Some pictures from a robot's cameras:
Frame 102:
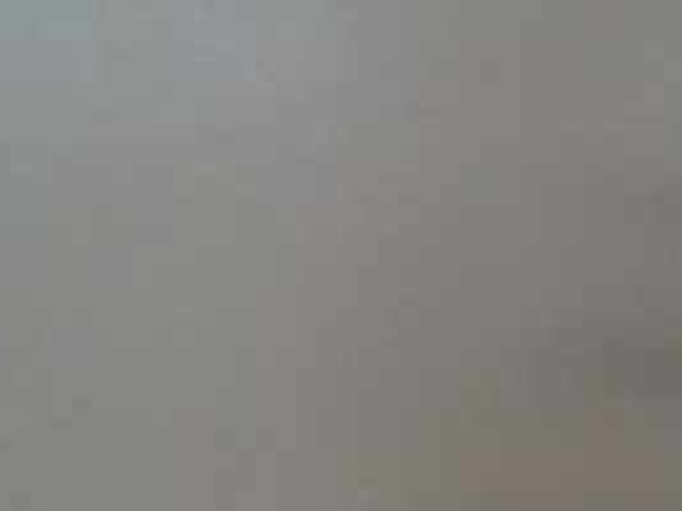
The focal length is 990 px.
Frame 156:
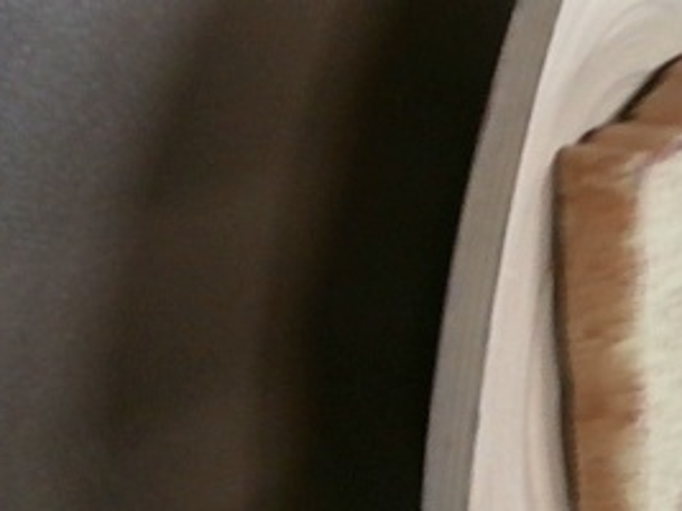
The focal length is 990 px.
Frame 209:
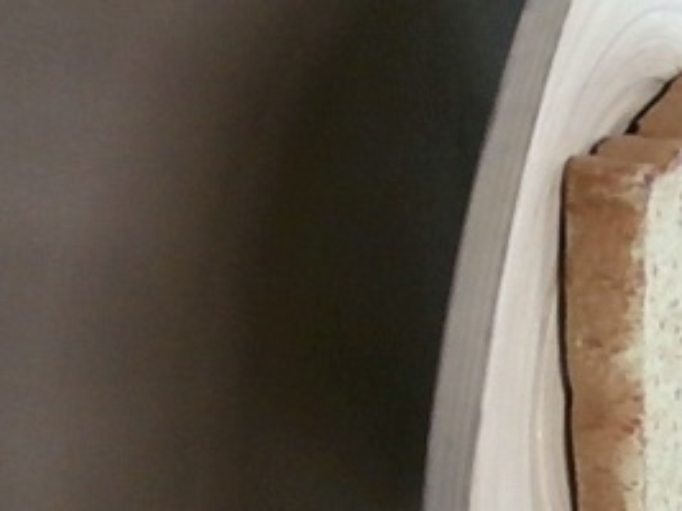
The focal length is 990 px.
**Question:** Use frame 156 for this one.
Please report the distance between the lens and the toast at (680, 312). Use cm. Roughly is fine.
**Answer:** 22 centimetres.

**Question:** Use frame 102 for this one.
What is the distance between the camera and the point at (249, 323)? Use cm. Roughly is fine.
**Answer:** 63 centimetres.

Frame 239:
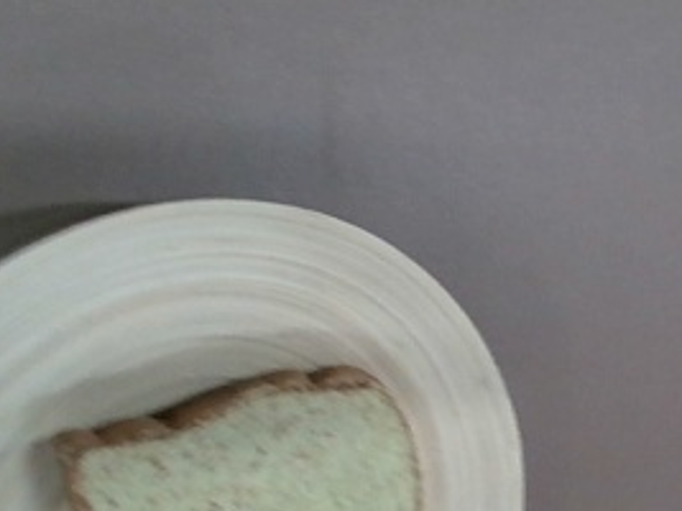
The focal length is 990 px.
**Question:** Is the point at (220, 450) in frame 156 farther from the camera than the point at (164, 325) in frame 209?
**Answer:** No.

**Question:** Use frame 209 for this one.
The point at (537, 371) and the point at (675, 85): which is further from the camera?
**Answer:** The point at (675, 85).

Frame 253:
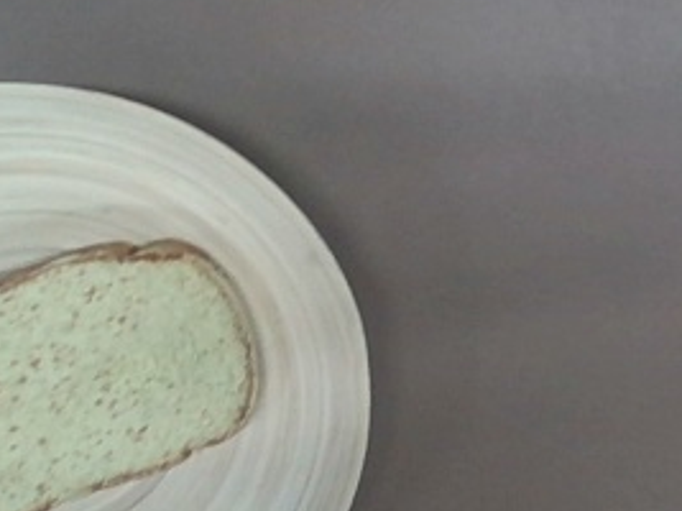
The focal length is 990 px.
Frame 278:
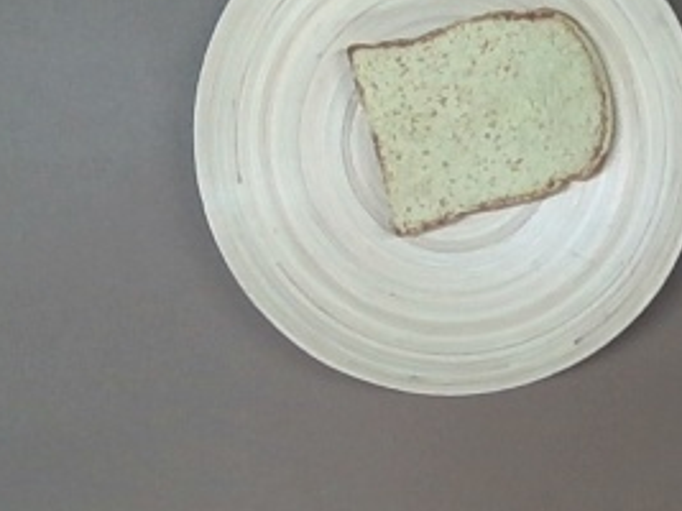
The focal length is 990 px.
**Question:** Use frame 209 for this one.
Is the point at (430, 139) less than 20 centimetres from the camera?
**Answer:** No.

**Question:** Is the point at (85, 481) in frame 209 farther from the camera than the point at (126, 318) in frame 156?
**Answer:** Yes.

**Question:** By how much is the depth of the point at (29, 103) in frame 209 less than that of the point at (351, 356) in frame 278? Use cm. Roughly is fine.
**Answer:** 44 centimetres.

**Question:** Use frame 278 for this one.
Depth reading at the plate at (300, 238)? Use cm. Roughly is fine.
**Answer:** 62 centimetres.

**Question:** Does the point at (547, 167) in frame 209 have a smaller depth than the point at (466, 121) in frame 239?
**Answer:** Yes.

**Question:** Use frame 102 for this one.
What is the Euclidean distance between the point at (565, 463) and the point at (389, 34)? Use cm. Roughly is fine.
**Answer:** 29 centimetres.

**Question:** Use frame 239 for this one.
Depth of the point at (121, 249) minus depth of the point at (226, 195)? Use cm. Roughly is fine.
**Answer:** -6 centimetres.

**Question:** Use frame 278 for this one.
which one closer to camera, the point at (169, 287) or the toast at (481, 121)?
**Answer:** The toast at (481, 121).

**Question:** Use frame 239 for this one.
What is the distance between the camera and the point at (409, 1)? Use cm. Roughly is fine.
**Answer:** 47 centimetres.

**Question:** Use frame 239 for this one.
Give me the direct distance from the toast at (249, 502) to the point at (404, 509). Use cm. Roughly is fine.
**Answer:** 8 centimetres.

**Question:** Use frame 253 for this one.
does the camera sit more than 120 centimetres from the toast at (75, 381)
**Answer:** No.

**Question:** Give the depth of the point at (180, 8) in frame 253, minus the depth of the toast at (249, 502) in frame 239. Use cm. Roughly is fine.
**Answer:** 9 centimetres.

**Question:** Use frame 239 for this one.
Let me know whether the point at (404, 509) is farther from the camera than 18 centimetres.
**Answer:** Yes.

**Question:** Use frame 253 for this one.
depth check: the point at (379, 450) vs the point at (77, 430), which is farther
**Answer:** The point at (379, 450).

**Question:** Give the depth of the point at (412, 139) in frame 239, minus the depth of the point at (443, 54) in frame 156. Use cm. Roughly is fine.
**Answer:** 27 centimetres.

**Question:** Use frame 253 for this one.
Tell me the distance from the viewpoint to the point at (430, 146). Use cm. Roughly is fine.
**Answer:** 54 centimetres.

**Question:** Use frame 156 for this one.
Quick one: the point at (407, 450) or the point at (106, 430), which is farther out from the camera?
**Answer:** The point at (407, 450).

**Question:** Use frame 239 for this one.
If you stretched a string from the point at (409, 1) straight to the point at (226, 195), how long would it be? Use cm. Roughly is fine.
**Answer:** 13 centimetres.

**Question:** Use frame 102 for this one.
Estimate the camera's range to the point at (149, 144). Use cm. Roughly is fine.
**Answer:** 62 centimetres.

